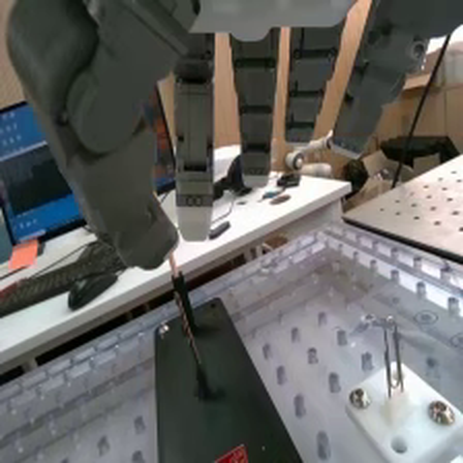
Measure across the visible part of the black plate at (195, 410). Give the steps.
True size ≈ 6.7 cm
Edges: (158, 429), (259, 379)
Size in the image = √((259 − 158)² + (429 − 379)²) = 113 px
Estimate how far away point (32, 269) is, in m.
1.020
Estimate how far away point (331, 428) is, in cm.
15.1
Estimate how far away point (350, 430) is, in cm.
14.6
